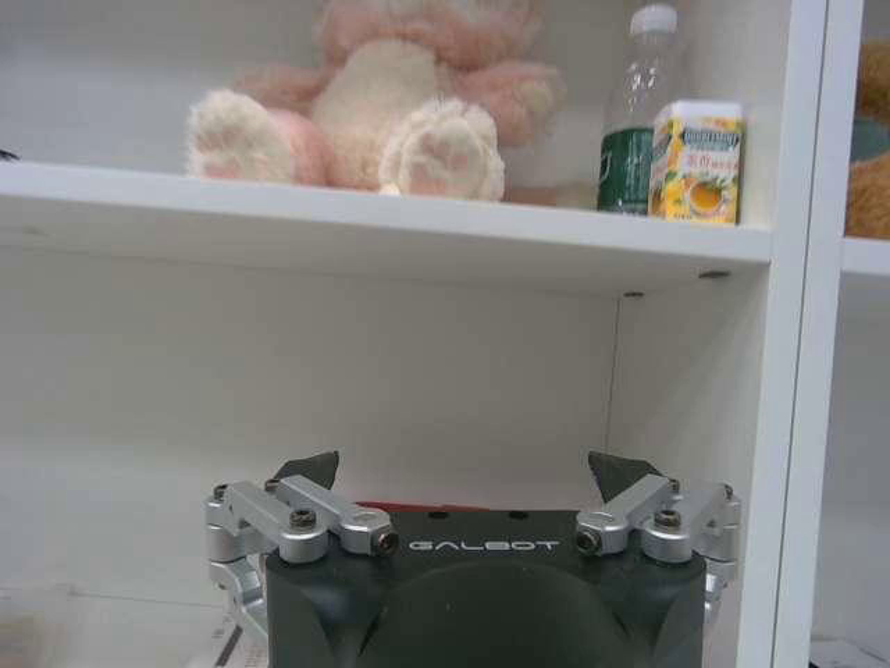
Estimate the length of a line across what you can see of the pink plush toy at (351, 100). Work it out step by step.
True size ≈ 24.3 cm
Opposite edges: (203, 100), (561, 100)
Size in the image = 561 - 203 = 358 px
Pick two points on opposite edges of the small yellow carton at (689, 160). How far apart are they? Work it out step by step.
True size ≈ 4.9 cm
Opposite edges: (653, 158), (739, 164)
Size in the image = sqrt((739 - 653)^2 + (164 - 158)^2) = 86 px
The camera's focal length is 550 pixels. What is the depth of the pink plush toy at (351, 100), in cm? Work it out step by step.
Distance = focal length * true size / size in the image = 550 * 24.3 / 358 = 37.3 cm
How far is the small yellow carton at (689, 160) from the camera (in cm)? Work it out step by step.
Distance = focal length * true size / size in the image = 550 * 4.9 / 86 = 31.3 cm
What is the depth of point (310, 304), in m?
0.518
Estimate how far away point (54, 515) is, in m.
0.514
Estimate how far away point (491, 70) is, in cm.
40.1
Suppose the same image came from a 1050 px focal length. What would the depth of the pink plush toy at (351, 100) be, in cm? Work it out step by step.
Distance = focal length * true size / size in the image = 1050 * 24.3 / 358 = 71.3 cm
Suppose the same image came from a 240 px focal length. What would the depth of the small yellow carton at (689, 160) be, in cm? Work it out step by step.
Distance = focal length * true size / size in the image = 240 * 4.9 / 86 = 13.7 cm
